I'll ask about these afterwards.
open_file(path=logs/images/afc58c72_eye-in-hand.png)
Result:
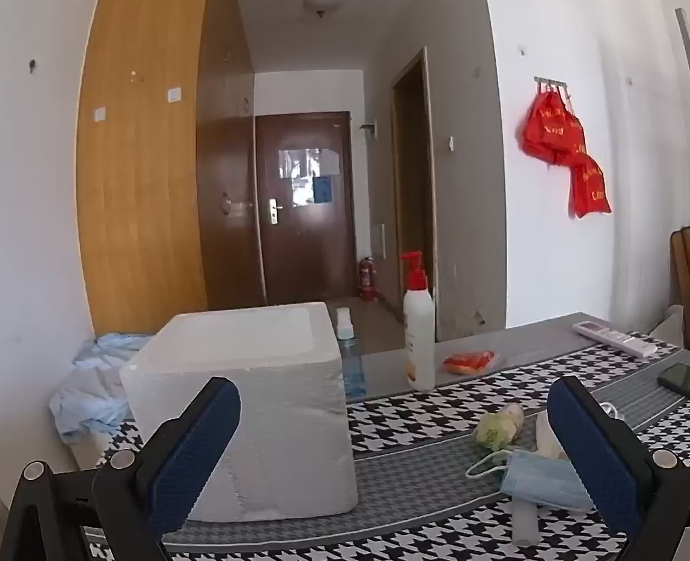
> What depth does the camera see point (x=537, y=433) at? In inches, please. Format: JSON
{"answer_in": 13.7}
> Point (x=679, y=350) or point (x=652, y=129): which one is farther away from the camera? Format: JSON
{"answer": "point (x=652, y=129)"}
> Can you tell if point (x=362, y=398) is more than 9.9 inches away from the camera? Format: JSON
{"answer": true}
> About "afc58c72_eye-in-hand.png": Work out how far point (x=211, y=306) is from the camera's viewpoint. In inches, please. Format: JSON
{"answer_in": 58.0}
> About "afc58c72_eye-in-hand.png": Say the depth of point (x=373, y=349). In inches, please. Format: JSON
{"answer_in": 101.1}
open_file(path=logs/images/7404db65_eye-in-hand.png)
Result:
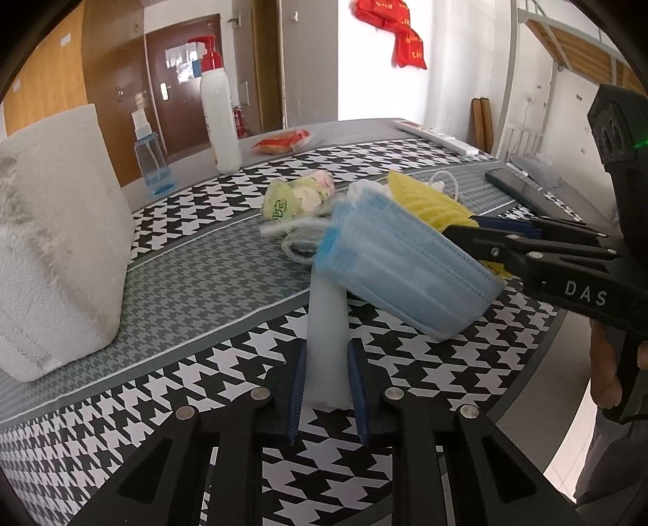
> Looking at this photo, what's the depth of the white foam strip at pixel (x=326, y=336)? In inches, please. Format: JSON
{"answer_in": 4.9}
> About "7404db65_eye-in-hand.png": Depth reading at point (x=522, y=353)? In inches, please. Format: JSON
{"answer_in": 4.7}
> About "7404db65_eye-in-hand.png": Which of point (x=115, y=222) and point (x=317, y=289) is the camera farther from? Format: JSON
{"answer": "point (x=115, y=222)"}
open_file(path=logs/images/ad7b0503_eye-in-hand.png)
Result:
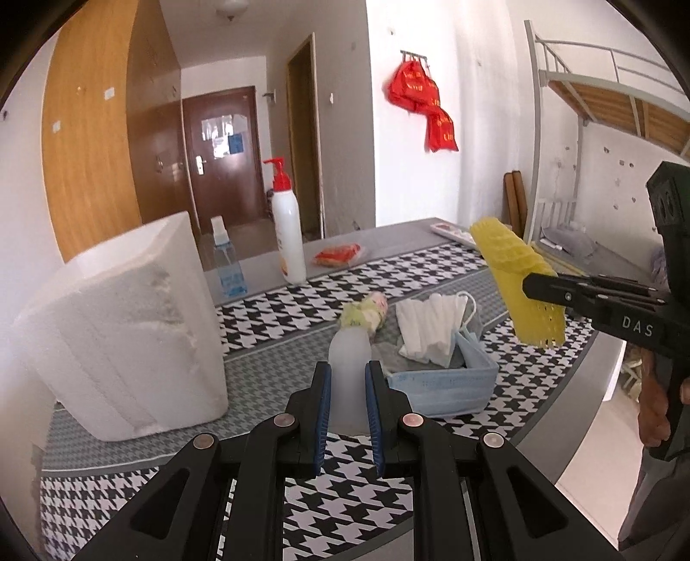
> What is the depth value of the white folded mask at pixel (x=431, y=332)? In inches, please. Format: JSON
{"answer_in": 10.5}
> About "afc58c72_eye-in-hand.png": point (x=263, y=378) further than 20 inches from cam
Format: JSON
{"answer": false}
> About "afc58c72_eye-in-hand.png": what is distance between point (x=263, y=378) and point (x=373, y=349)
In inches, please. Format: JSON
{"answer_in": 93.1}
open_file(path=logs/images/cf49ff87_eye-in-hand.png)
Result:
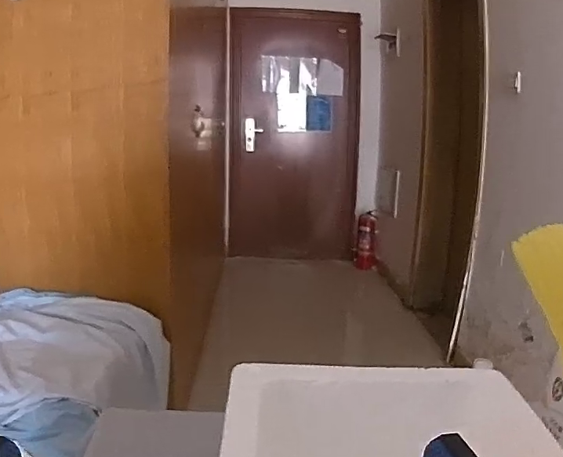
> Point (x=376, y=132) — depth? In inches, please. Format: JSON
{"answer_in": 148.3}
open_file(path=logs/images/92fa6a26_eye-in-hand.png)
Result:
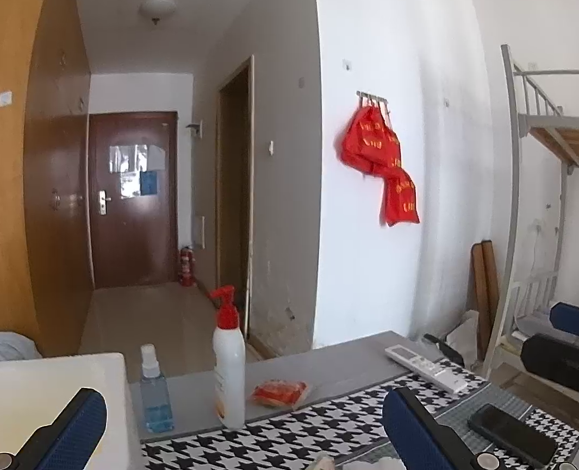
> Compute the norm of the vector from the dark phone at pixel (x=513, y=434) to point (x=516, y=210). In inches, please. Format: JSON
{"answer_in": 45.9}
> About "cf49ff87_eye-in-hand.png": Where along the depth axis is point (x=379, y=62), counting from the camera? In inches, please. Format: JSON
{"answer_in": 143.9}
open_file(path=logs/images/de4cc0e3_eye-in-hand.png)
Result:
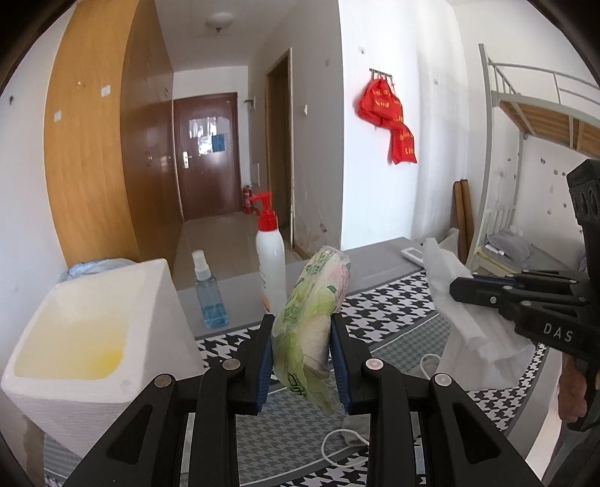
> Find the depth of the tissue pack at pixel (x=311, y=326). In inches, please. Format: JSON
{"answer_in": 4.0}
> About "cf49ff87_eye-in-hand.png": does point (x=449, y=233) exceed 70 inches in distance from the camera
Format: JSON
{"answer": true}
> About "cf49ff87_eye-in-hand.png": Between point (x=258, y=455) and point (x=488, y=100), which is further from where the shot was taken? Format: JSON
{"answer": "point (x=488, y=100)"}
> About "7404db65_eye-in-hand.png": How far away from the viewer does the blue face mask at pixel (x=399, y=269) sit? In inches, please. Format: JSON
{"answer_in": 4.3}
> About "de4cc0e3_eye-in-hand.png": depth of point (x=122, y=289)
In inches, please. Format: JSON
{"answer_in": 7.4}
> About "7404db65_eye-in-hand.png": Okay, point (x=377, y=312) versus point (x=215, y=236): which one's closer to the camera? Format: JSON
{"answer": "point (x=377, y=312)"}
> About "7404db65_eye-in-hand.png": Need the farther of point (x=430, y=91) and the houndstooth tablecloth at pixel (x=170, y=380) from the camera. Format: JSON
{"answer": "point (x=430, y=91)"}
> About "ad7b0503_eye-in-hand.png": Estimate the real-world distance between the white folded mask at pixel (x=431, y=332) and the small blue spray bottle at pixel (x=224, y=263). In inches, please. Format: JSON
{"answer_in": 11.9}
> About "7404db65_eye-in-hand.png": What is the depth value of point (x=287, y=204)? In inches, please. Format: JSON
{"answer_in": 6.5}
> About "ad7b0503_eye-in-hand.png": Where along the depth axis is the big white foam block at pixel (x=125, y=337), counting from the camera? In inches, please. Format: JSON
{"answer_in": 5.3}
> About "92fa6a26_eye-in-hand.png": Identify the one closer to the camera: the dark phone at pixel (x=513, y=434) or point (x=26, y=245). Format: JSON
{"answer": "dark phone at pixel (x=513, y=434)"}
